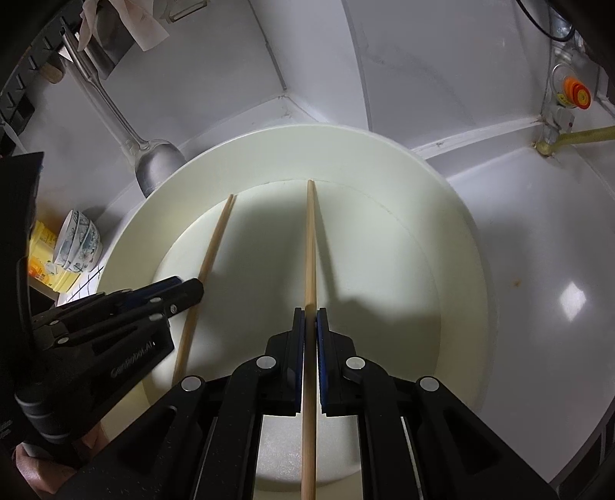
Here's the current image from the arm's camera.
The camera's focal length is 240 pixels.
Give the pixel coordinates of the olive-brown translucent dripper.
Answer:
Not in frame.
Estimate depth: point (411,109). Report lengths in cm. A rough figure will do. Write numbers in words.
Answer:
Fourteen centimetres.
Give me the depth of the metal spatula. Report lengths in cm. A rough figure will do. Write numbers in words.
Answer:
Twenty-six centimetres.
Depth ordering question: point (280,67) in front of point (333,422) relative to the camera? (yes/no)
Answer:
No.
